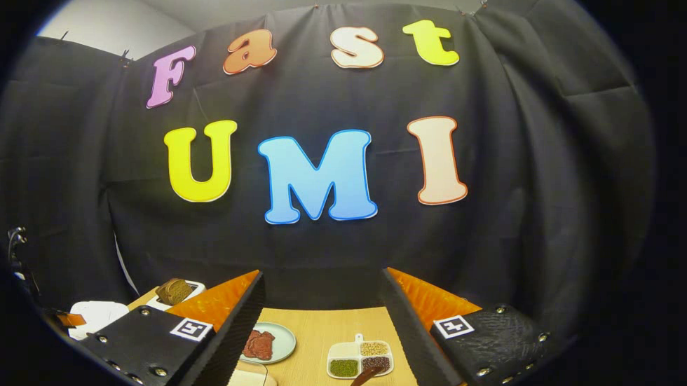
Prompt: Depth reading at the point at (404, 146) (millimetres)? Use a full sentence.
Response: The estimated depth of the point at (404, 146) from the camera is 678mm.

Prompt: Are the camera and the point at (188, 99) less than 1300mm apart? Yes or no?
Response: Yes

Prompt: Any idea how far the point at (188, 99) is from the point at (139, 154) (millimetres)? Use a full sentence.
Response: Taking depth into account, the point at (188, 99) and the point at (139, 154) are 341mm apart.

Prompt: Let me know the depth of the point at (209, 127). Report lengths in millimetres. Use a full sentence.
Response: The distance between the lens and the point at (209, 127) is 665mm.

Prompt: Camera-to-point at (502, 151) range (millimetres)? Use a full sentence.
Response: The camera is separated from the point at (502, 151) by 634mm.

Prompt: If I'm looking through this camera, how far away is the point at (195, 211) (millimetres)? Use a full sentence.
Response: Seen from the camera, the point at (195, 211) lies at a depth of 678mm.

